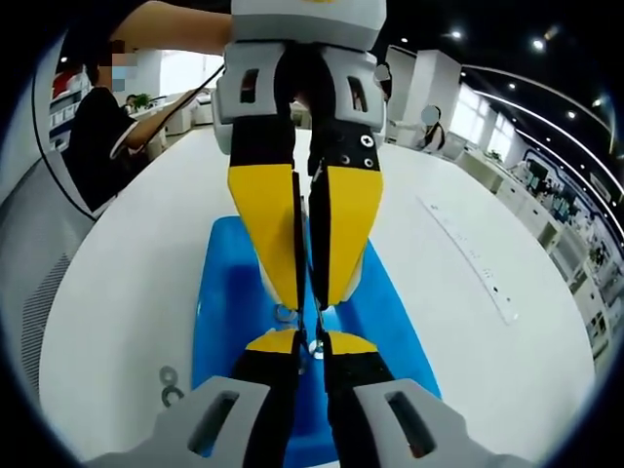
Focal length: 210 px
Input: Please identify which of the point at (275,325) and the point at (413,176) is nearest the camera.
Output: The point at (275,325).
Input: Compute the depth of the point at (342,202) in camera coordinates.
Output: 6.6 cm.
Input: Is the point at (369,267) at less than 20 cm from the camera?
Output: Yes.
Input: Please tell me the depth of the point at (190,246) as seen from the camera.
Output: 19.3 cm.
